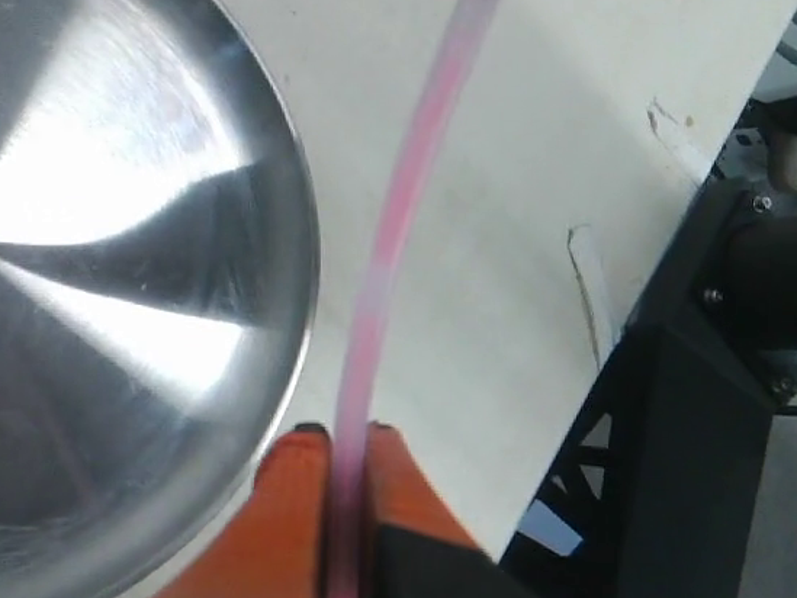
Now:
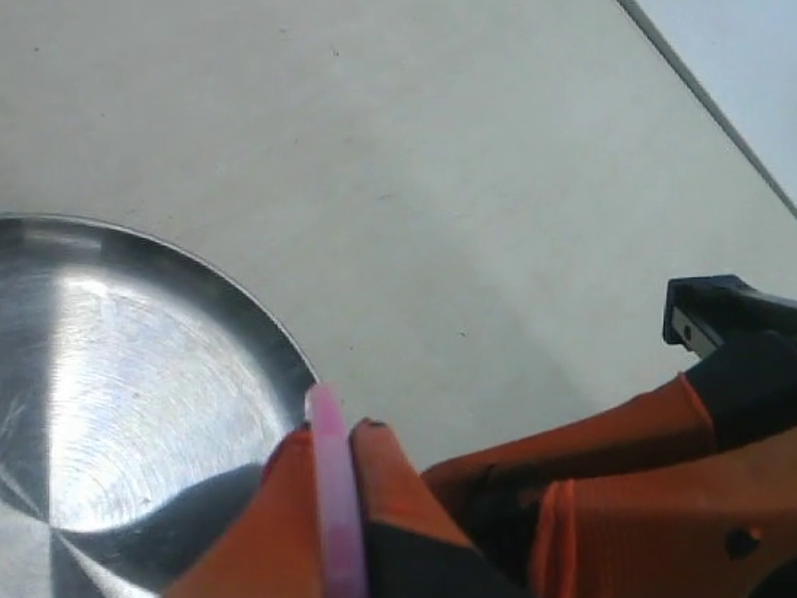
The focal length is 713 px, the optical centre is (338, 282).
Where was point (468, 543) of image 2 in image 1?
on the gripper
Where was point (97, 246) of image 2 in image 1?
out of view
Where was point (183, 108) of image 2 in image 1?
out of view
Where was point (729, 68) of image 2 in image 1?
out of view
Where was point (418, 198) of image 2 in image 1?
out of view
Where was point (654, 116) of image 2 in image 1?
out of view
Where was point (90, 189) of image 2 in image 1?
out of view
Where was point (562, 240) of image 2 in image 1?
out of view
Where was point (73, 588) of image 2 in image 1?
out of view
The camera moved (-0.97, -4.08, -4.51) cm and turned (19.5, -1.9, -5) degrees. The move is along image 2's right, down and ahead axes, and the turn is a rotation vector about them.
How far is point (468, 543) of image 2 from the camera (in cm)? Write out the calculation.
In image 1: it moves with the camera, so can't triangulate
Estimated depth ~ 8.1 cm
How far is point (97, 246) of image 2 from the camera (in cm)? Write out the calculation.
In image 1: out of view, so can't triangulate
Estimated depth ~ 32.5 cm
